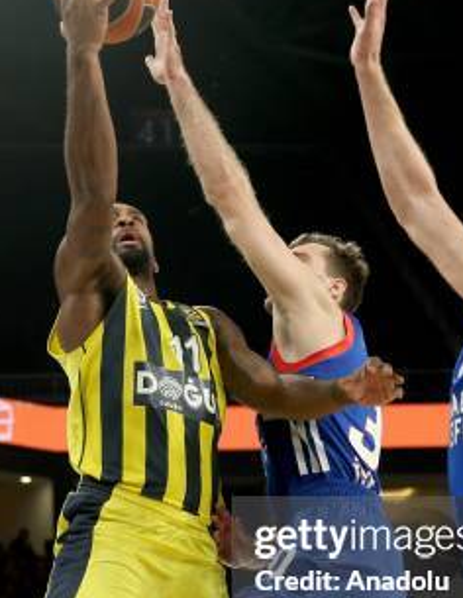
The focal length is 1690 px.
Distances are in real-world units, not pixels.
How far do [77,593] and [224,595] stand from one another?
0.55m

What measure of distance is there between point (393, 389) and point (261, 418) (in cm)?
72

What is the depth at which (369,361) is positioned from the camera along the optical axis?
507 cm

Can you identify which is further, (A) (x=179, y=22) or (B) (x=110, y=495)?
(A) (x=179, y=22)

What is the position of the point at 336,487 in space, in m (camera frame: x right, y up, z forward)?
(0.34, -0.61, 5.43)

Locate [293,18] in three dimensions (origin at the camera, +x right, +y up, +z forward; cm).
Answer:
(90, 410, 2481)

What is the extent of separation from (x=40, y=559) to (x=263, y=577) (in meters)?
20.7

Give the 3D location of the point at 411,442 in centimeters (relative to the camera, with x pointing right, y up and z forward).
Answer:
(227, -181, 2126)

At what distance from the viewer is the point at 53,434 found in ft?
73.4

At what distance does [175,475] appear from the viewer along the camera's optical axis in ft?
17.5

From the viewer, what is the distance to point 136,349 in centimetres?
541

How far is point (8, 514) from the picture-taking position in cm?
3009

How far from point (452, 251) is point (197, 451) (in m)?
1.11

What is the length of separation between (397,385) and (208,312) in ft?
3.39

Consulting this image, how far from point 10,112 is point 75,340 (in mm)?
22088

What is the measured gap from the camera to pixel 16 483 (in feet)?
99.0

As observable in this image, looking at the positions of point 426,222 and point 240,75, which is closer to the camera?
point 426,222

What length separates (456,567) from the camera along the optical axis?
15.1 m

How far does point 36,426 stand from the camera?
2232 centimetres

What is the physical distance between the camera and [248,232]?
551 centimetres
